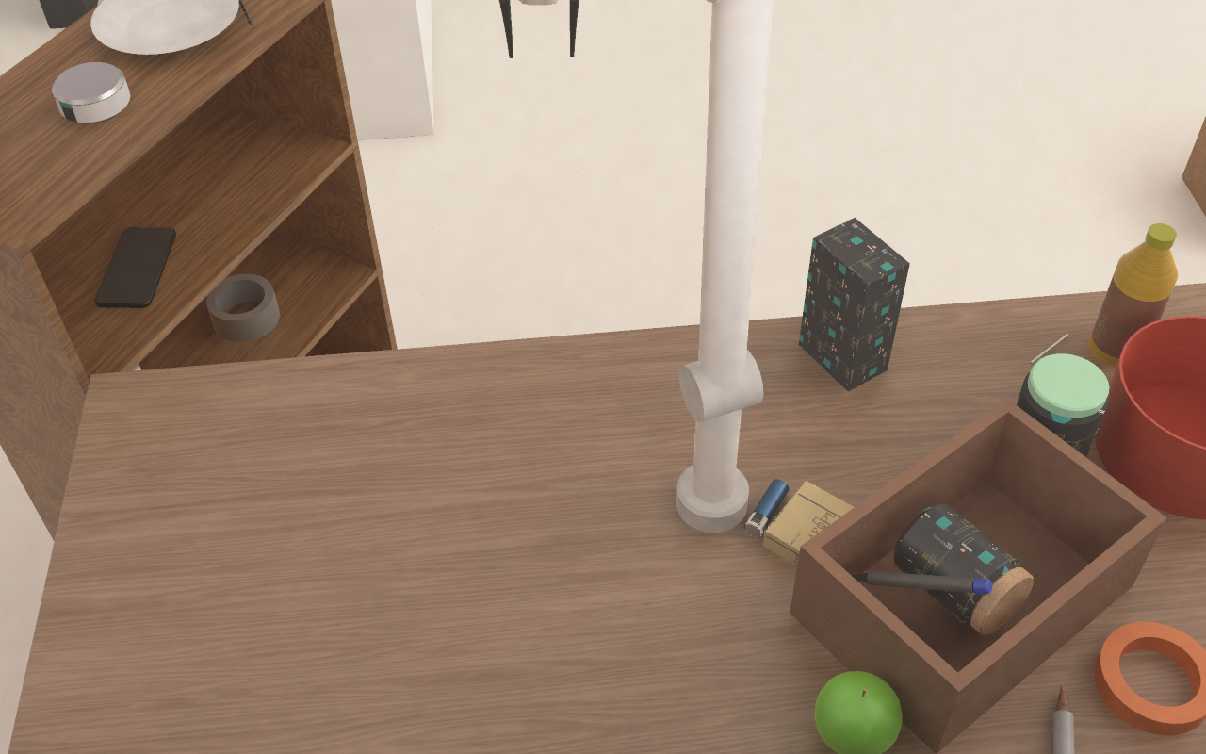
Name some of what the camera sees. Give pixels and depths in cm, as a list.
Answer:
- bottle (1135, 293): 150.2 cm
- jar (964, 557): 125.6 cm

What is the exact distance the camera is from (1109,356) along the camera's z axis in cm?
158.1

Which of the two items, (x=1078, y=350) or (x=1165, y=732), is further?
(x=1078, y=350)

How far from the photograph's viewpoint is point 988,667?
3.895 feet

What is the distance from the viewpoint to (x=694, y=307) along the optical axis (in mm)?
2831

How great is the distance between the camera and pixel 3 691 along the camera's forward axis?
224.2 cm

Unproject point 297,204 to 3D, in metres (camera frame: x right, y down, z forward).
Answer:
(-0.437, -0.247, 1.896)

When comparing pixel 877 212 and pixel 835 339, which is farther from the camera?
pixel 877 212

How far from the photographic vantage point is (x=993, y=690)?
1253mm

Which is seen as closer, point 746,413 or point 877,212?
point 746,413

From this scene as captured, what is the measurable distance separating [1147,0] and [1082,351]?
2395 mm

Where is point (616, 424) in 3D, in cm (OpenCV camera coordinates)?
(1.6, 5.5, 153.9)

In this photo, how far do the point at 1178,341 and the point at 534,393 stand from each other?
2.430 ft

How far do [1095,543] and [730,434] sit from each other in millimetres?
400

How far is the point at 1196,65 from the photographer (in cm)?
339.0

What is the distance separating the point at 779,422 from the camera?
1537 millimetres

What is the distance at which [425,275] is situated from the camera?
291.1cm

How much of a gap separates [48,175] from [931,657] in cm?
110.6
